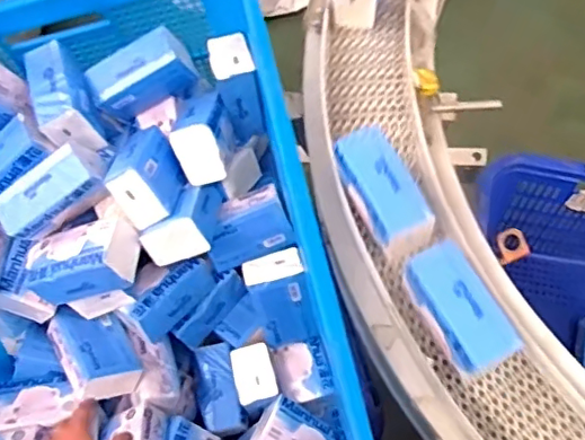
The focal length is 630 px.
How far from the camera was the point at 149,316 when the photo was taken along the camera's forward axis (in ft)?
3.05

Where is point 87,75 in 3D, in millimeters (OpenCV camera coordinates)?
(-292, -203, 946)

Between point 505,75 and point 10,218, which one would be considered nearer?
point 10,218

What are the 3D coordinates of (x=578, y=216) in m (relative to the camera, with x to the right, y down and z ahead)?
(0.630, -0.006, 1.377)

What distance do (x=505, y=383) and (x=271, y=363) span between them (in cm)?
38.0

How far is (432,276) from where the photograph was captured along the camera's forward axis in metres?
0.67

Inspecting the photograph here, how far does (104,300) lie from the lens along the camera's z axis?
918 mm

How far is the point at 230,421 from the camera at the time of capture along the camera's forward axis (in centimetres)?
98.0

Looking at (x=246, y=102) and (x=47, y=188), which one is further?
(x=246, y=102)

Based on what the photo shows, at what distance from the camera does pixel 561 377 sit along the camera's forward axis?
0.69 meters

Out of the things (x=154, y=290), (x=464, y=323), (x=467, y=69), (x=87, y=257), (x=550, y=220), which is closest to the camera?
(x=464, y=323)

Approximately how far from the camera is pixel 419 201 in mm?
716

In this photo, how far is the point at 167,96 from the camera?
994mm

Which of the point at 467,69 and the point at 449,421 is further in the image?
the point at 467,69

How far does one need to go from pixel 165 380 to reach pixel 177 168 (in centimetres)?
31.5

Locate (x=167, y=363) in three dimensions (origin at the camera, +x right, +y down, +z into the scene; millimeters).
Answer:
(-193, 225, 976)

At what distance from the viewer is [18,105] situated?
2.971 ft

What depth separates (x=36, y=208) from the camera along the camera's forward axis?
2.828ft

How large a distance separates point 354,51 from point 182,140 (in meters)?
0.27

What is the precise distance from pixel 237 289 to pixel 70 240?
0.28 meters

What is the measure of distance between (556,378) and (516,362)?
4.6 centimetres

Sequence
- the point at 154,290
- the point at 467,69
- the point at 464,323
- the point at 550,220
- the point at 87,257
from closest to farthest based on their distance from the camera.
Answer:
1. the point at 464,323
2. the point at 87,257
3. the point at 154,290
4. the point at 550,220
5. the point at 467,69

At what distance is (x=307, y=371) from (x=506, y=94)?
1070mm
